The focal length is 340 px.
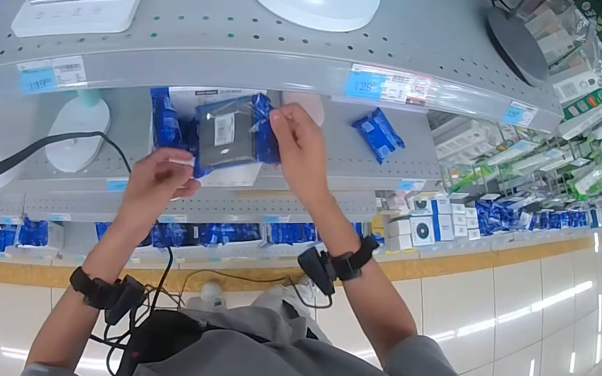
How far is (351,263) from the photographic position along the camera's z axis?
0.424 m

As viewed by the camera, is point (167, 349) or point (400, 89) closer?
point (400, 89)

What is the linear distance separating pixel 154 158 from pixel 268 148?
6.09 inches

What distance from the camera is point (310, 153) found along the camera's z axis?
416 mm

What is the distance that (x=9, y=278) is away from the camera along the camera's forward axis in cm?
116.4

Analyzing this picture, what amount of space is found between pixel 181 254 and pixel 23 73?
1066mm

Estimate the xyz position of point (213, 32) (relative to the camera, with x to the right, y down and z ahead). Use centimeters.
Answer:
(-8.3, -15.7, 30.9)

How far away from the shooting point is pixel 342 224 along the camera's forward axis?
437 mm

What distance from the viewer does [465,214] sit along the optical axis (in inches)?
62.10

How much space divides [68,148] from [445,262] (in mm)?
1775

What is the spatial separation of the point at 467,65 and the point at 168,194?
0.435 m

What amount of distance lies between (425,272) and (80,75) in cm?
177.8

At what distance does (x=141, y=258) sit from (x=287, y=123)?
1.111 m

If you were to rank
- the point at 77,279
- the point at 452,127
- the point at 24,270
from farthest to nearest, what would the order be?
the point at 24,270, the point at 452,127, the point at 77,279

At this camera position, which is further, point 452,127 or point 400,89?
point 452,127

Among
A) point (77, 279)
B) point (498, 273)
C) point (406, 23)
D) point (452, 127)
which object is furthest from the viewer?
point (498, 273)

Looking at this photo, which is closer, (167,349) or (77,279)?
(77,279)

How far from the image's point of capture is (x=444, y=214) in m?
1.578

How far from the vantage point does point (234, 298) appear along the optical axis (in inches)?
54.30

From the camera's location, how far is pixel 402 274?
169.5 centimetres

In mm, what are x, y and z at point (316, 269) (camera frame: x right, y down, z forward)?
(22, 113, 467)

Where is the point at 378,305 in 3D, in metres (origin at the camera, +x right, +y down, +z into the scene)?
(0.104, 0.150, 0.418)

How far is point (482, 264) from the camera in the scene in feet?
6.051
